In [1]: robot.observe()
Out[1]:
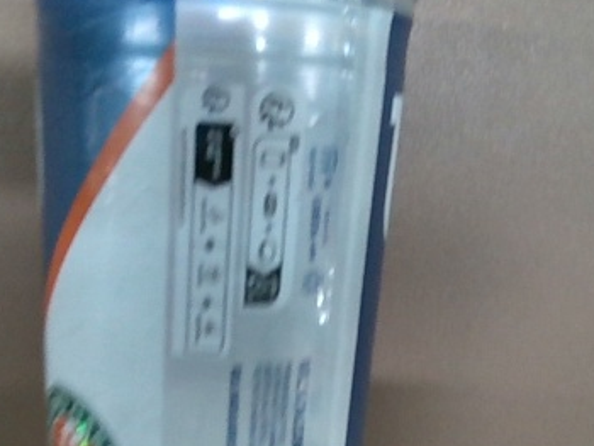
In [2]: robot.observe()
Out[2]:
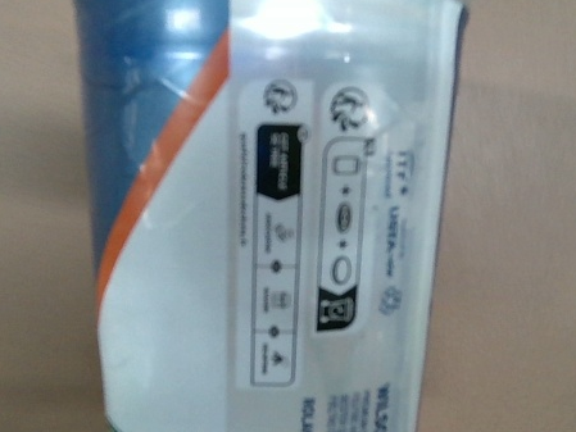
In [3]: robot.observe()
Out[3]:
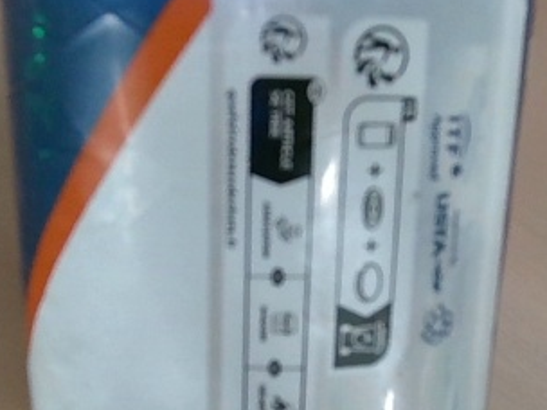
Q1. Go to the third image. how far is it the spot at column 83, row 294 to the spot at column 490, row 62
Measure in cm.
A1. 5.8 centimeters

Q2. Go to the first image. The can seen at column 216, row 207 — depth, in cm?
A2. 10.8 centimeters

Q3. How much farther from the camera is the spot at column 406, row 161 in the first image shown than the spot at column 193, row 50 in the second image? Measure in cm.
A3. 10.5 centimeters

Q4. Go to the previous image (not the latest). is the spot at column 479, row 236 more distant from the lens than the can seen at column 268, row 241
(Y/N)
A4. Y

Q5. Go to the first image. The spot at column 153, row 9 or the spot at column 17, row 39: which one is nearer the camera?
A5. the spot at column 153, row 9

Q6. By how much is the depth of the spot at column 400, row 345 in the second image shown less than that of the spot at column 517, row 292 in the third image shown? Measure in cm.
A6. 21.9 centimeters

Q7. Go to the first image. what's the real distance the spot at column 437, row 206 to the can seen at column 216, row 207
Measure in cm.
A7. 9.1 centimeters

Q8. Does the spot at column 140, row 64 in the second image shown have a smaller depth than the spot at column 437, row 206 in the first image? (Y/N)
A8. Y

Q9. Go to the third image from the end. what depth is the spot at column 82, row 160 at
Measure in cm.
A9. 10.9 centimeters

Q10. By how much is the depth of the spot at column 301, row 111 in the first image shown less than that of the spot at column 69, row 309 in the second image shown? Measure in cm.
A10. 9.0 centimeters

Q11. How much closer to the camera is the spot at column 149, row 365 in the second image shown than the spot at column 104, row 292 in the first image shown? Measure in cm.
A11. 2.7 centimeters

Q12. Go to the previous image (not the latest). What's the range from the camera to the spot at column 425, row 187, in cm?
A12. 8.8 centimeters

